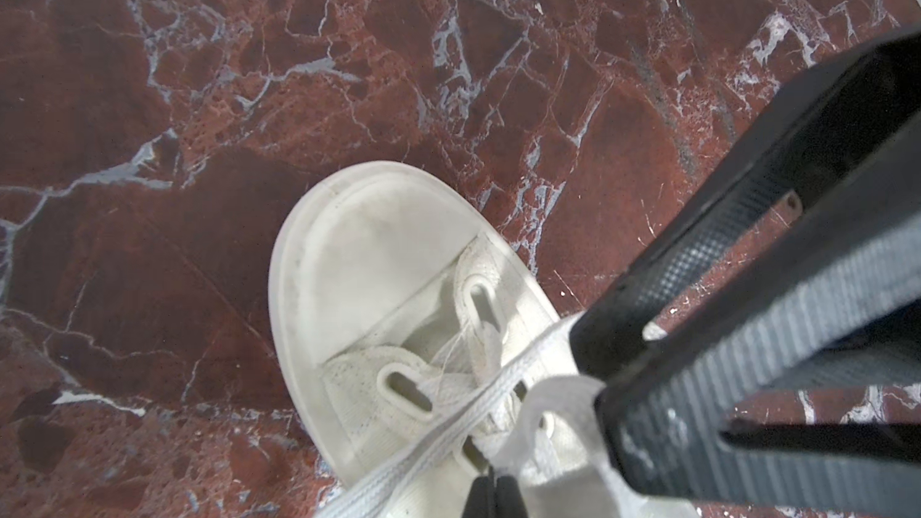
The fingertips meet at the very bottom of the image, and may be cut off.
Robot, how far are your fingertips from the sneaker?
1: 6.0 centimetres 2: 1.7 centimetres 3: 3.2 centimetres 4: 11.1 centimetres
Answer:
1
